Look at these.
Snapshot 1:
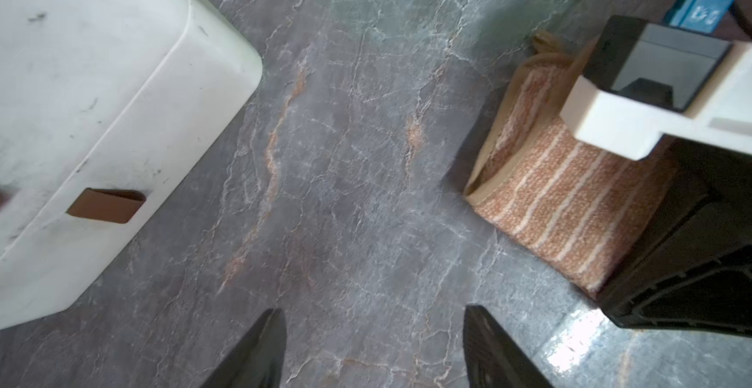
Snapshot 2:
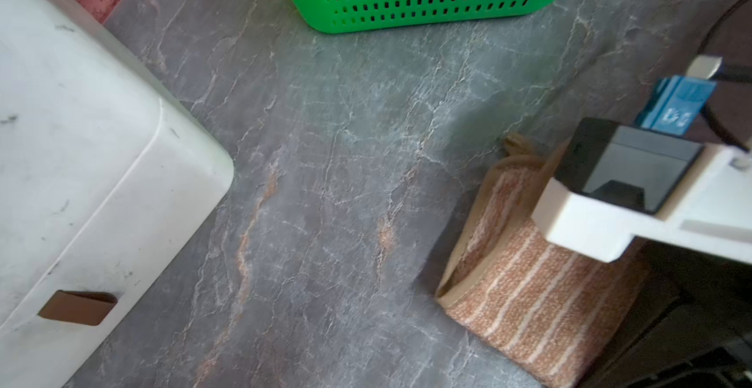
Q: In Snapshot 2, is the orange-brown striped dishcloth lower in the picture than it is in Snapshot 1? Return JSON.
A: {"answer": "yes"}
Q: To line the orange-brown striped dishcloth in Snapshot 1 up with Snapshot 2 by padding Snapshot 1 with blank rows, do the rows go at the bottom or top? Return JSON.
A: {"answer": "top"}
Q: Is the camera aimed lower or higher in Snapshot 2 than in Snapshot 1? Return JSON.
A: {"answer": "higher"}
